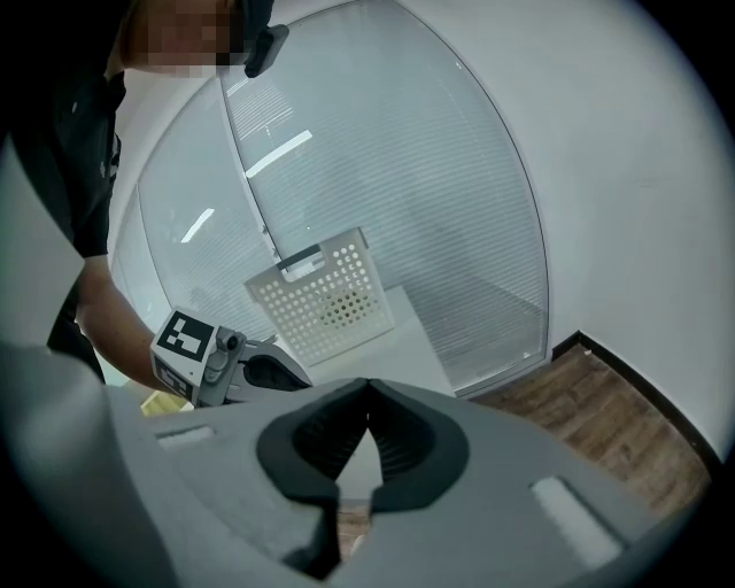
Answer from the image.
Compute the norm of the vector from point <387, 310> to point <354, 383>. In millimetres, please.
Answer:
The actual distance between point <387, 310> and point <354, 383> is close to 250 mm.
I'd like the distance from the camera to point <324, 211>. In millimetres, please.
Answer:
The range from the camera to point <324, 211> is 618 mm.
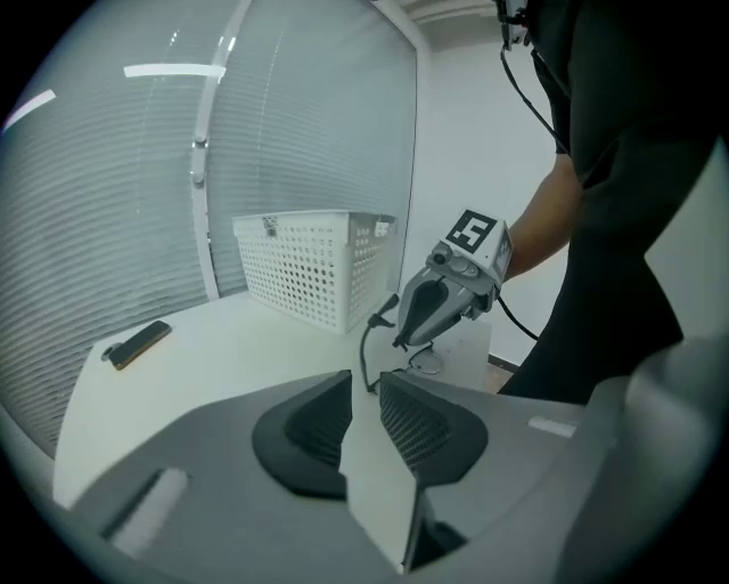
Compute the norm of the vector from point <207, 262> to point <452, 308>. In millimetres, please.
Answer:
The actual distance between point <207, 262> and point <452, 308> is close to 569 mm.
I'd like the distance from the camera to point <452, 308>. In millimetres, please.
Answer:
The range from the camera to point <452, 308> is 198 mm.
